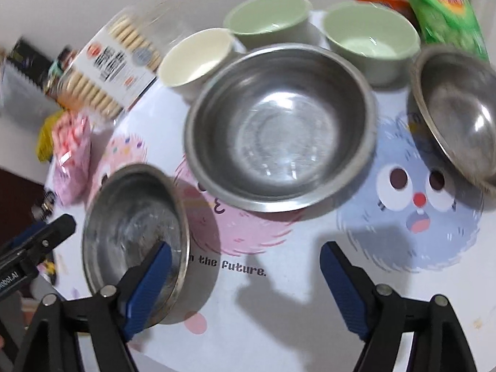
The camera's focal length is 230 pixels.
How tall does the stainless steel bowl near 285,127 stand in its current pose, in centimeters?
5.2 centimetres
